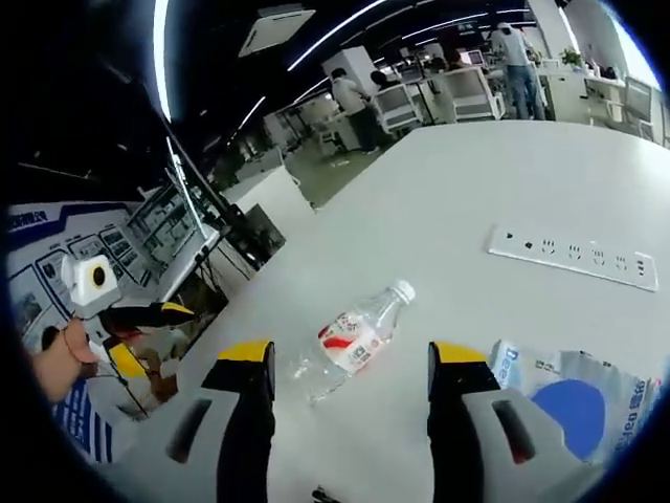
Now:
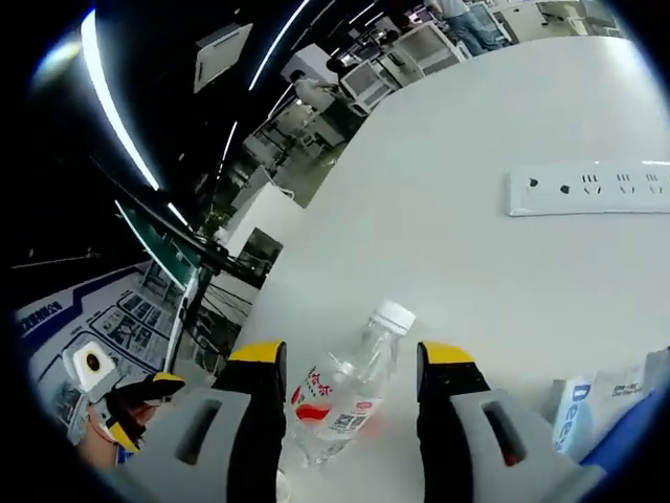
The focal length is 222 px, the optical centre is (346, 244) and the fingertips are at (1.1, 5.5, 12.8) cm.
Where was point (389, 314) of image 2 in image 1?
[401, 286]
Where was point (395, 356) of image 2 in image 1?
[394, 318]
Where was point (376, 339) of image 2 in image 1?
[391, 300]
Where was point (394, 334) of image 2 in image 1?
[401, 301]
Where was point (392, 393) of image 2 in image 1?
[393, 342]
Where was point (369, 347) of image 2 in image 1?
[385, 304]
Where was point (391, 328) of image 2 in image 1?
[400, 296]
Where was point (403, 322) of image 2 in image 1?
[408, 294]
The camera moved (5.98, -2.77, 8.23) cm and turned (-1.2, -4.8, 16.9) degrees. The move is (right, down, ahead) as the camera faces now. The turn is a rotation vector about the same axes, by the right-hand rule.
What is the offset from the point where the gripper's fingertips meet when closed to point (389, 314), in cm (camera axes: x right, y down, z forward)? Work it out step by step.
In image 1: (401, 286)
Lens distortion: small
Corrected for the turn = (401, 286) rotated by (1.2, 4.8, -16.9) degrees = (430, 261)
Shift in y = 261 - 314 = -53 px
Pixels from centre = 261 - 244 = 17 px
Depth = (focal length · move down - pixels from centre · move ahead) / shift = (222 · (-2.77) - 17 · 8.23) / (-53) = (-614.94 - 139.91) / (-53) = -754.85 / (-53) = 14.2 cm
Right of the camera ≈ 2.9 cm
Down from the camera ≈ 4.7 cm
Offset = (right, down, depth) - fingertips = (2.9, 4.7, 14.2) - (1.1, 5.5, 12.8) = (1.8, -0.8, 1.4) cm
Is that point where the fingertips would close? maybe
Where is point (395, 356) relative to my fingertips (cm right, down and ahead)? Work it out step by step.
In image 1: (394, 318)
Lens distortion: too large to triangulate
Depth by eye ≈ 15.1 cm
Right of the camera ≈ 3.7 cm
Down from the camera ≈ 8.6 cm
Offset = (right, down, depth) - fingertips = (3.7, 8.6, 15.1) - (1.1, 5.5, 12.8) = (2.6, 3.1, 2.3) cm
Is that point where the fingertips would close? no
